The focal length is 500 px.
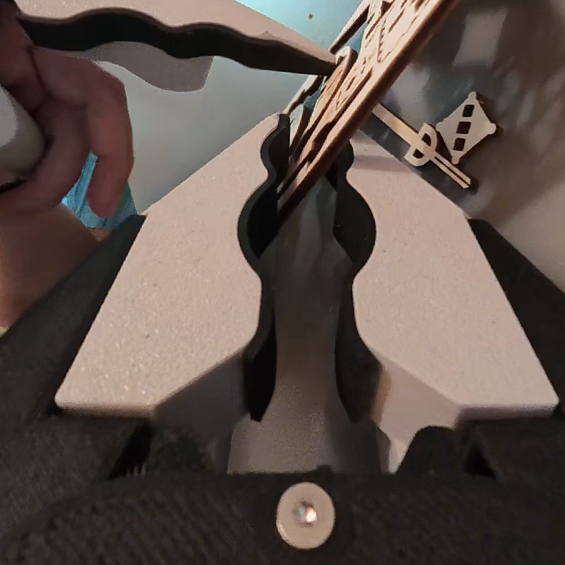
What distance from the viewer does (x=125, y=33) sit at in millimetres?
142

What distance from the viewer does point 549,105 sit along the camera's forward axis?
104 millimetres

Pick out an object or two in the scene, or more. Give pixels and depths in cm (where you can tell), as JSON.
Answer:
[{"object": "thin stick", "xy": [414, 141], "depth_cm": 13.6}, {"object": "sheet", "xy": [414, 6]}]

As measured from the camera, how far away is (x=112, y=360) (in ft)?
0.24

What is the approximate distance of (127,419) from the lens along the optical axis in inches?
2.73

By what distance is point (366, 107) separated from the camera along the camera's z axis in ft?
0.30

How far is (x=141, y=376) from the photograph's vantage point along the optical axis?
0.238 feet

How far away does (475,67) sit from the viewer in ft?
0.40

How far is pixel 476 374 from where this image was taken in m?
0.07
